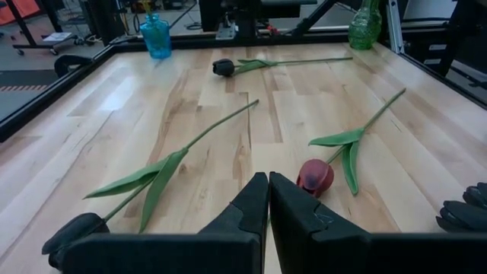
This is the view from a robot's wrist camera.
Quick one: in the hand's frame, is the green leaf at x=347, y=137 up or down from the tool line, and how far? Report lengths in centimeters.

Down 5.1 centimeters

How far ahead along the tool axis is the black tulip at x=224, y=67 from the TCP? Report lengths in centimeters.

42.3 centimeters

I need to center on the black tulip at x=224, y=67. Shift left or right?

Left

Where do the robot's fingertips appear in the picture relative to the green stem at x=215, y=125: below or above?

Below

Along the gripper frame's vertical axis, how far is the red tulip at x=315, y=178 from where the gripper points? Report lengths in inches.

Down 2.4 inches

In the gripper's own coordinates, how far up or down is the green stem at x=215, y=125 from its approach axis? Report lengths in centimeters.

Down 5.1 centimeters

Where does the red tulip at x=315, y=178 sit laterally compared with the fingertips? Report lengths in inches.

Right 2.2 inches

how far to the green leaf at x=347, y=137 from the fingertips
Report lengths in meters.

0.243 meters

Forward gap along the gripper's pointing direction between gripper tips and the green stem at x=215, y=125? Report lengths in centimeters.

25.7 centimeters

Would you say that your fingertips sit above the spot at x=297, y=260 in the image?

Yes

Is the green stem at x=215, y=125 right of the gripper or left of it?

Left

